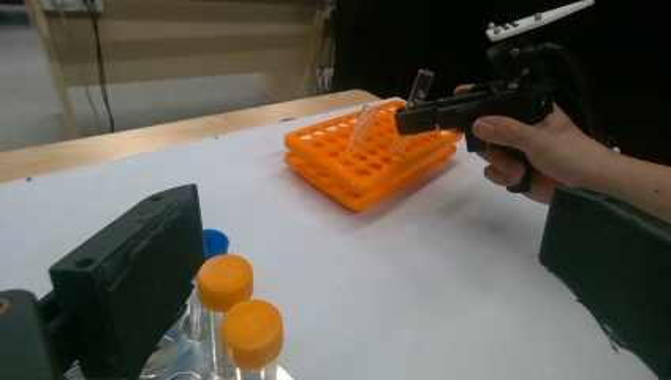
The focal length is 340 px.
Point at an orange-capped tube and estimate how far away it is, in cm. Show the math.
Position in the image: (252, 336)
Edges: (222, 339), (282, 339)
Size in the image = 282 - 222 = 60 px
Physical size ≈ 1.9 cm
Distance = focal length * physical size / size in the image = 340 * 1.9 / 60 = 10.8 cm
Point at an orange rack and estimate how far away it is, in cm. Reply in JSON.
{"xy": [361, 174], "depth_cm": 36.6}
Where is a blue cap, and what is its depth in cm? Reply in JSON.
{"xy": [216, 238], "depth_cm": 14.9}
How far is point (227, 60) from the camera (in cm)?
162.5
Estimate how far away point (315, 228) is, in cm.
34.9
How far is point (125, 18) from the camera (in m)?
1.285
